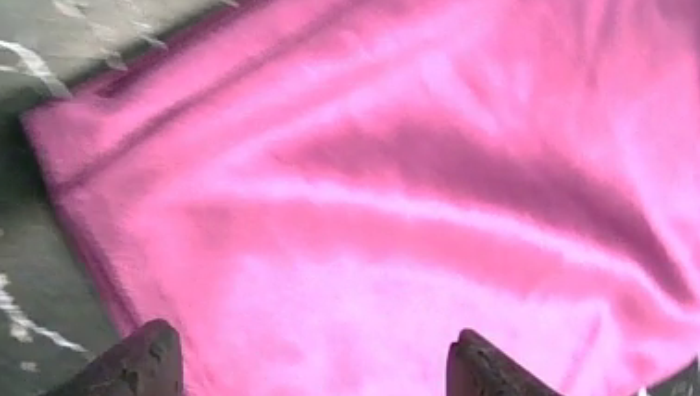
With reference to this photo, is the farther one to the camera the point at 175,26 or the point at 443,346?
the point at 443,346

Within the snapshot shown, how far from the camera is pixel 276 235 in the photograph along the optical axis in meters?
0.23

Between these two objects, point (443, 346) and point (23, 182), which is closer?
point (23, 182)

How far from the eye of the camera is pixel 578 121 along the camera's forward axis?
29.4cm

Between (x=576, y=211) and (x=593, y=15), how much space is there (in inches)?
2.86

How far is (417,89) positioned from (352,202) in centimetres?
3.9

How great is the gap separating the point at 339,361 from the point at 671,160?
167 mm

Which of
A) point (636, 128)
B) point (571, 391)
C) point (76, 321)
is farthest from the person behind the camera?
point (571, 391)

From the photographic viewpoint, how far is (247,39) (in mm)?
203

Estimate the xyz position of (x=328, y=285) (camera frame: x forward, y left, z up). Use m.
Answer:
(0.246, 0.007, -0.027)

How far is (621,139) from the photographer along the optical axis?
1.013 feet

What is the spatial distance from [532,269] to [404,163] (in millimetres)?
83

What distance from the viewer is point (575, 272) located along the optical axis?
1.040ft

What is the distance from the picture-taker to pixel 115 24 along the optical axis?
186 mm

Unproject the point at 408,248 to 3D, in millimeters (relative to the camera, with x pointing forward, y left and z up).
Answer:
(261, -19, -17)

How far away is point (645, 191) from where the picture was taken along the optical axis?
326 mm

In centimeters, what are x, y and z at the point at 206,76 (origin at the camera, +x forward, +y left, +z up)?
(19.9, 3.6, 3.0)

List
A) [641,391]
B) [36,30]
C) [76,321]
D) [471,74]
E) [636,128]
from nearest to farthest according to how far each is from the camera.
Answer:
1. [36,30]
2. [76,321]
3. [471,74]
4. [636,128]
5. [641,391]

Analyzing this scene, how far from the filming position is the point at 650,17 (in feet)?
0.97

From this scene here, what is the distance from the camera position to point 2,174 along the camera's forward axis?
179 millimetres

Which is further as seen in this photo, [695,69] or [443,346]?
[695,69]

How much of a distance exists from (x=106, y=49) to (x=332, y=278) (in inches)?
3.89
